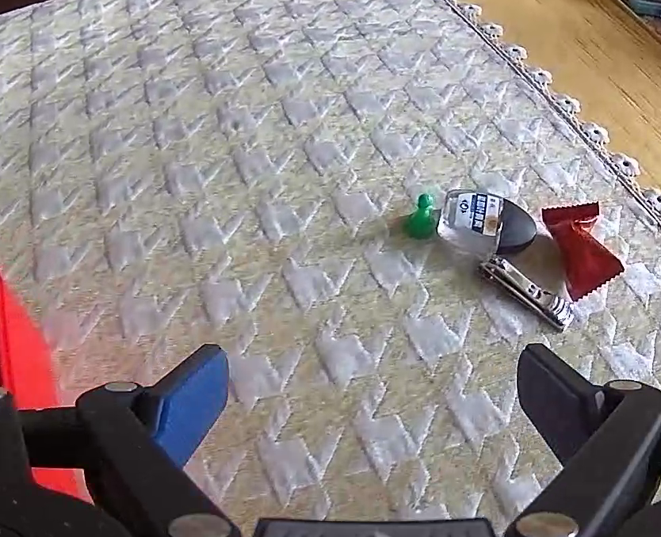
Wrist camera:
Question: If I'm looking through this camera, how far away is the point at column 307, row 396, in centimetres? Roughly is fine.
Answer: 26cm

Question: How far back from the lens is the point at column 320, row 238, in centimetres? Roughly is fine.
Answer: 32cm

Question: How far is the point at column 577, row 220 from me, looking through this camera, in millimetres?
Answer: 302mm

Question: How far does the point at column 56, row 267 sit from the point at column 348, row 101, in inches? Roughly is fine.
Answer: 8in

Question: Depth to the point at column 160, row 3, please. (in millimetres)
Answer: 461mm

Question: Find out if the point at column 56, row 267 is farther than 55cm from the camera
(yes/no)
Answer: no

